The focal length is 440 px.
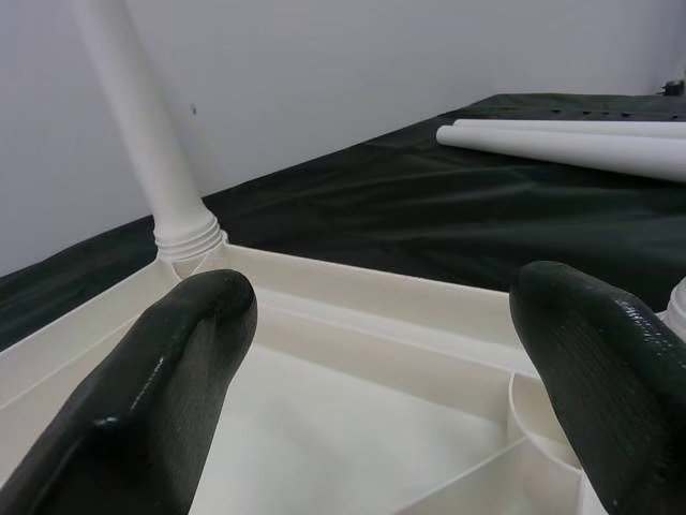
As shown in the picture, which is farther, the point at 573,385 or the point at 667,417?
the point at 573,385

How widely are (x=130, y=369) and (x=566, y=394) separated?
0.074 metres

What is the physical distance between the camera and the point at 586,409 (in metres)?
0.074

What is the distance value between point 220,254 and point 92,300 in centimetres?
8.5

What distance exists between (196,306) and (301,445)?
13.4 centimetres

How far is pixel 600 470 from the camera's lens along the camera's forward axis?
7.0 centimetres

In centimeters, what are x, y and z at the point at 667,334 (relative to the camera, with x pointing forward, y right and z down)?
(6.4, 4.7, 1.2)

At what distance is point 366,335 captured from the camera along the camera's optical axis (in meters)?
0.203

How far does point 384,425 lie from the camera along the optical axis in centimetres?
19.3

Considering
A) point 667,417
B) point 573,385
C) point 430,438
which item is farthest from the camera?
point 430,438

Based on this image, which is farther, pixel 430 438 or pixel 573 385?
pixel 430 438

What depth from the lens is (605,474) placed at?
0.069 m

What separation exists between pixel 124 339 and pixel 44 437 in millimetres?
16

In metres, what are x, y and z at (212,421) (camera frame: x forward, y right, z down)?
(0.081, -0.025, 0.031)

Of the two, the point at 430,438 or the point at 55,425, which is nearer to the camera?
the point at 55,425

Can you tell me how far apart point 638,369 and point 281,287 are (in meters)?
0.250

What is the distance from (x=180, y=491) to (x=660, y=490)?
68 mm

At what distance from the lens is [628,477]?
0.064m

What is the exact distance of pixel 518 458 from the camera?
0.138 metres

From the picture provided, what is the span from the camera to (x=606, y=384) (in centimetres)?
6.7

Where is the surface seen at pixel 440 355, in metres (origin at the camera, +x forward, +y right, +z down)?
(0.181, 0.039, 0.041)

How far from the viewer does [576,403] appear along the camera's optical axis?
77 millimetres

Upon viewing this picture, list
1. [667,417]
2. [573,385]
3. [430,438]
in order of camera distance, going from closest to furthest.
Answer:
1. [667,417]
2. [573,385]
3. [430,438]
